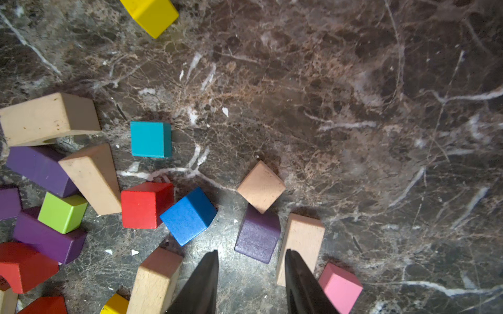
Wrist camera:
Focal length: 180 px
From the wrist camera's view, on which side of the gripper, left or right, could another object sit without sharing the tan bar's side? Answer: left
Should someone who says the tan bar appears right of the gripper in the wrist camera view be corrected? Answer: no
